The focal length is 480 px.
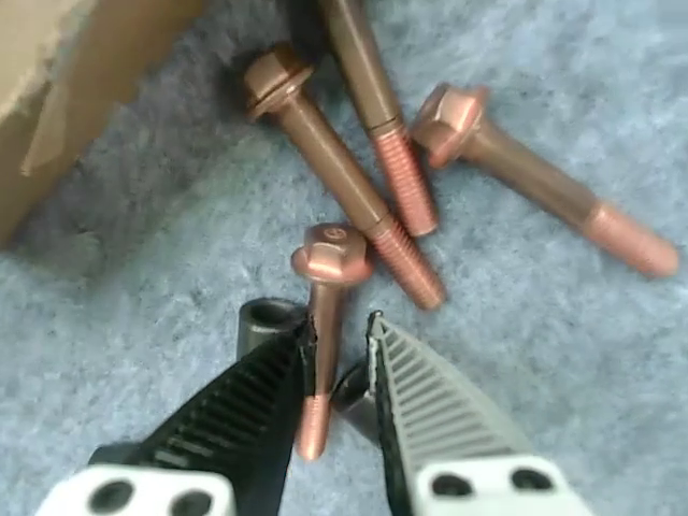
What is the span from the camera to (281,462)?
9.7cm

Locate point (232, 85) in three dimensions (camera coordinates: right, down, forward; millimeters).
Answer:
(-27, -41, 116)

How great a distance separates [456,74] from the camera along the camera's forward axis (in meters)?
0.113

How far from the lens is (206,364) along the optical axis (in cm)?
14.5

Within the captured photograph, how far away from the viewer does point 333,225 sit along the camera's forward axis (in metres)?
0.122

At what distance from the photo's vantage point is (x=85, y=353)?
146 millimetres

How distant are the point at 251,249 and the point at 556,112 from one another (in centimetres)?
8.3

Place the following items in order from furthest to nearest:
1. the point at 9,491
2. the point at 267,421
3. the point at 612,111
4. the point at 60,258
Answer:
the point at 9,491, the point at 60,258, the point at 612,111, the point at 267,421

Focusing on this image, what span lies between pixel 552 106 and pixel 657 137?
0.027m

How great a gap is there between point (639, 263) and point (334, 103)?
0.279 ft

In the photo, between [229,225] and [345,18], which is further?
[229,225]

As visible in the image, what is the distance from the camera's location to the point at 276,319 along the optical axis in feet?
0.425

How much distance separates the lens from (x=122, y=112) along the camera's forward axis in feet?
0.393

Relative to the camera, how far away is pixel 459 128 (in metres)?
0.102

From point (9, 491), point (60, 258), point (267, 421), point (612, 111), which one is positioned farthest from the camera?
point (9, 491)

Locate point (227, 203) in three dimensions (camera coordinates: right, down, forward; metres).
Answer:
(-0.031, -0.014, 0.127)

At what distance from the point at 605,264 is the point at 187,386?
0.124 metres

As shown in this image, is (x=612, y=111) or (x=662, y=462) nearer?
(x=612, y=111)

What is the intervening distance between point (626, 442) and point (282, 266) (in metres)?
0.117

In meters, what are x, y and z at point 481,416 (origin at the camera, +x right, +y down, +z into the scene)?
(0.024, 0.028, 0.086)

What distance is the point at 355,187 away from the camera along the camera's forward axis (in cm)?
11.4

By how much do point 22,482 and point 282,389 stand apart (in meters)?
0.129
